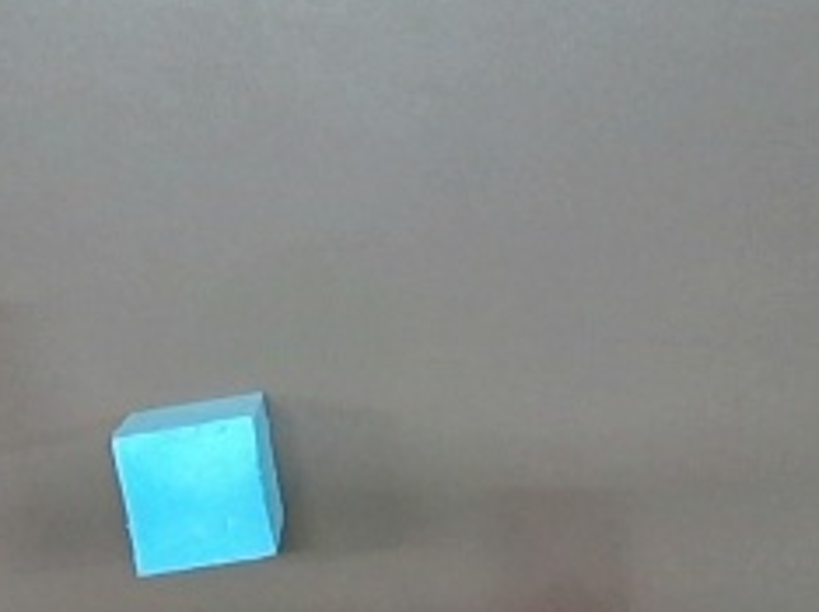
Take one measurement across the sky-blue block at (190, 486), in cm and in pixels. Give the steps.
Real size ≈ 6.1 cm
Edge pixels: (124, 497), (273, 473)
Size in pixels = √((273 − 124)² + (497 − 473)²) = 151 px
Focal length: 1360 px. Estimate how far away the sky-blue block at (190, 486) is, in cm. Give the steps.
Depth = focal length × real size ÷ size in pixels = 1360 × 6.1 ÷ 151 = 54.9 cm
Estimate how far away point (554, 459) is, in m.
0.609
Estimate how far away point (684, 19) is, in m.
0.571
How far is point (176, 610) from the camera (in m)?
0.628
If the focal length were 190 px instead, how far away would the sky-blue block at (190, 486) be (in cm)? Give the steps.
Depth = focal length × real size ÷ size in pixels = 190 × 6.1 ÷ 151 = 7.7 cm
